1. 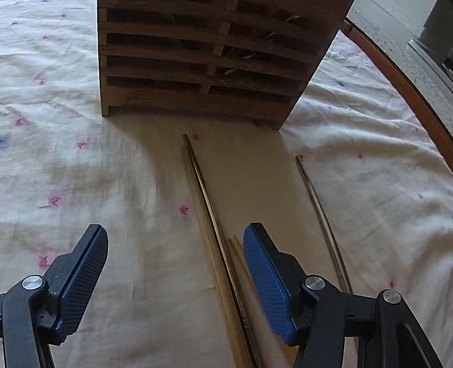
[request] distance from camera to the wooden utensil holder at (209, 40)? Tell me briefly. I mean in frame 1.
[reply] Roughly 14.5 centimeters from the viewpoint.
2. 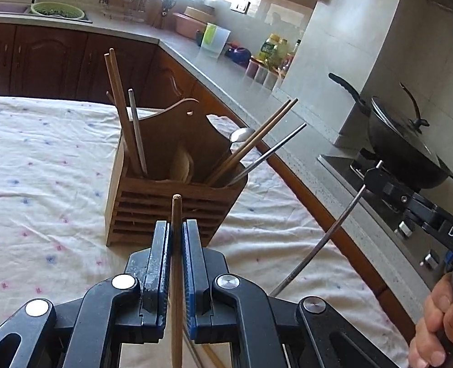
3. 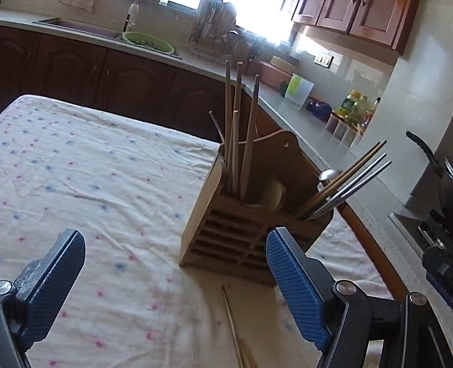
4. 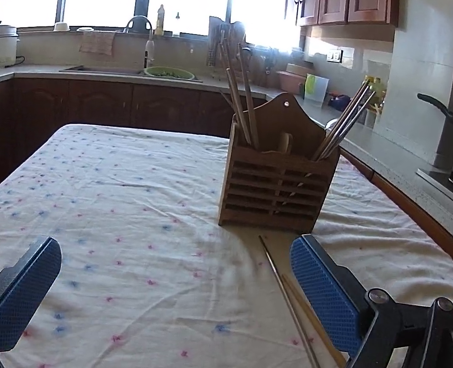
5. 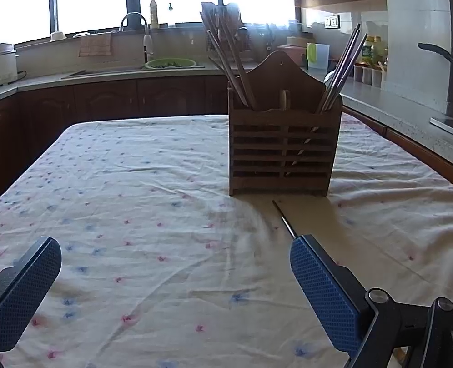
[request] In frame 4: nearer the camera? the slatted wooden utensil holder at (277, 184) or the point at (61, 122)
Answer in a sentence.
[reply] It's the slatted wooden utensil holder at (277, 184).
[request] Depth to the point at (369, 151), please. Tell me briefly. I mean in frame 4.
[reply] 72.9 centimeters from the camera.
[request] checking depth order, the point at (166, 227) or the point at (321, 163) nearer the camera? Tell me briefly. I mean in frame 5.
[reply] the point at (166, 227)
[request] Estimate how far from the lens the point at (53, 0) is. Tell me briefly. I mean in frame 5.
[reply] Depth: 150.9 centimeters.
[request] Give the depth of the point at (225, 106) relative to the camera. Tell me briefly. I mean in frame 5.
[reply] 147.4 centimeters.
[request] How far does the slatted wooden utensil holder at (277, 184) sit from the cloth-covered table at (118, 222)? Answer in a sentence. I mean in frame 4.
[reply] The distance is about 21.1 centimeters.
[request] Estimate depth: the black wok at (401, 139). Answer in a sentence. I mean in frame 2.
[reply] It's about 59.7 centimeters away.
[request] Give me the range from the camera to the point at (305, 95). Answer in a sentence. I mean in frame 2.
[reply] Its depth is about 100.6 centimeters.
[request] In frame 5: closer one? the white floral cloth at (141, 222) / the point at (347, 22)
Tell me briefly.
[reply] The white floral cloth at (141, 222).
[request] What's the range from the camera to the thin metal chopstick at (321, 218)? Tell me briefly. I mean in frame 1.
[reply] Roughly 18.9 centimeters.
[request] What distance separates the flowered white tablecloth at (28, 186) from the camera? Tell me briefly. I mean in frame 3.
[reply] 30.6 centimeters, roughly.
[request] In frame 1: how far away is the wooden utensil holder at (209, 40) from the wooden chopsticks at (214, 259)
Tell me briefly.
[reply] 12.1 centimeters
